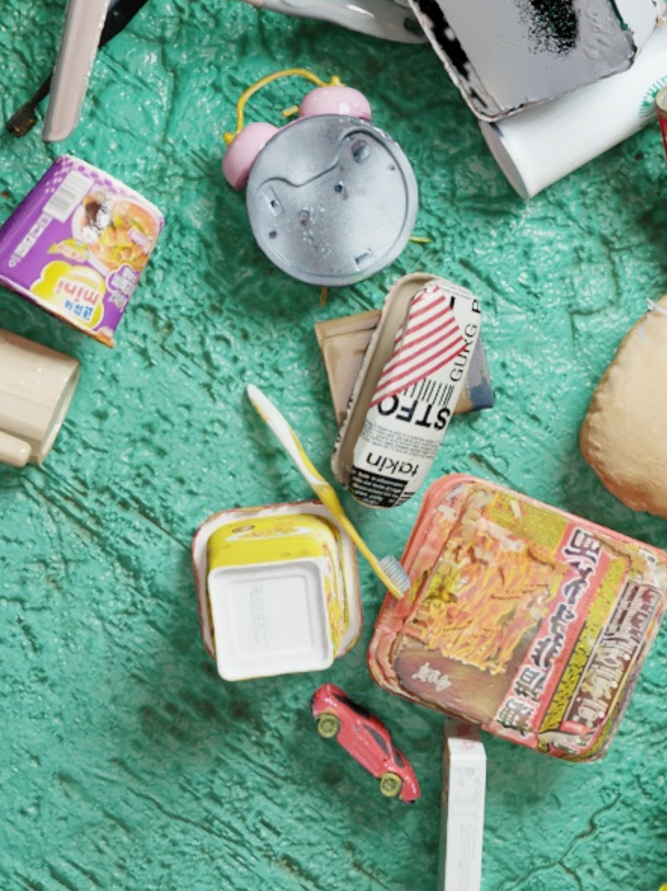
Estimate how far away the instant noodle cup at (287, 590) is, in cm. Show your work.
Edges: (276, 504), (276, 675)
Actual size ≈ 11.7 cm
Size in the image = 675 - 504 = 171 px
Focal length ≈ 1380 px
Distance from the camera = focal length · actual size / size in the image = 1380 · 11.7 / 171 = 94.4 cm
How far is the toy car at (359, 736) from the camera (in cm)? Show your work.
Edges: (313, 694), (420, 793)
Actual size ≈ 10.5 cm
Size in the image = √((420 - 313)² + (793 - 694)²) = 146 px
Distance from the camera = focal length · actual size / size in the image = 1380 · 10.5 / 146 = 99.2 cm
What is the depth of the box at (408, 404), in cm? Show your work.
Edges: (453, 281), (363, 504)
Actual size ≈ 16.6 cm
Size in the image = √((453 - 363)² + (504 - 281)²) = 240 px
Distance from the camera = focal length · actual size / size in the image = 1380 · 16.6 / 240 = 95.5 cm
